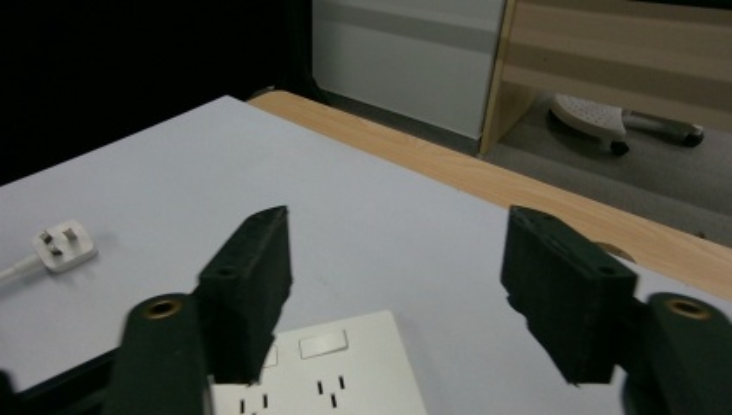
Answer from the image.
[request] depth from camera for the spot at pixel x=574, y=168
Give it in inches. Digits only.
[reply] 58.0
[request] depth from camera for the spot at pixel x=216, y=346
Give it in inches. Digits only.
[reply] 2.8
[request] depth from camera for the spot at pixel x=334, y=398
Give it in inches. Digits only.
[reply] 8.2
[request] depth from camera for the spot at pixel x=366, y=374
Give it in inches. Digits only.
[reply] 8.6
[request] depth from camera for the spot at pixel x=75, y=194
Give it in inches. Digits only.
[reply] 15.8
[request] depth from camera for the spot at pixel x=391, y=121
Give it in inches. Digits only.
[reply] 66.7
